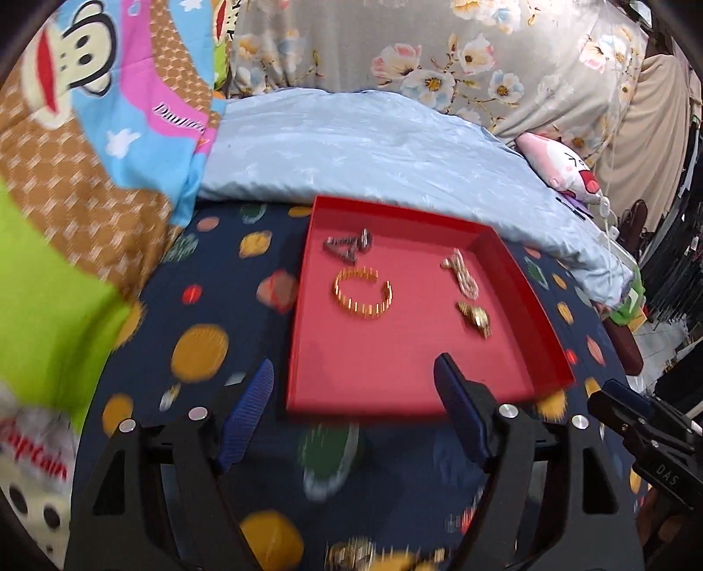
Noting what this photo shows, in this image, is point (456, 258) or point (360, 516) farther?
point (456, 258)

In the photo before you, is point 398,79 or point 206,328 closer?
point 206,328

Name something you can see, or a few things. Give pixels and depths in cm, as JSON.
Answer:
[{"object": "red tray", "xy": [519, 316], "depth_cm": 26.2}]

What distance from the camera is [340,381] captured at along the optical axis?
199 millimetres

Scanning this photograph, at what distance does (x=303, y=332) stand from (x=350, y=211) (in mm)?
161

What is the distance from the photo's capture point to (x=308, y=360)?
0.679 feet

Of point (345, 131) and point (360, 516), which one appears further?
point (345, 131)

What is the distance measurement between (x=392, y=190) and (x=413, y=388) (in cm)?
27.4

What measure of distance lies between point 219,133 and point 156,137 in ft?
0.57

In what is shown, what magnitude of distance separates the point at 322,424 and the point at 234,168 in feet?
1.14

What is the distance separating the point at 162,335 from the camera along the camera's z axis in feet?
0.64

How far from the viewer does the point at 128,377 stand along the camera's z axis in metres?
0.16

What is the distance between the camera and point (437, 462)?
163 mm

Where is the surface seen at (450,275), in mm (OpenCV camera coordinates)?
(121, -12, 317)

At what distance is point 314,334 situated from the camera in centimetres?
22.6

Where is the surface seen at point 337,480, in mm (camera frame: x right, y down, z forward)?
(-10, 131, 147)

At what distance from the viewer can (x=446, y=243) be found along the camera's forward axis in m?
0.35

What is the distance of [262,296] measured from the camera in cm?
24.6
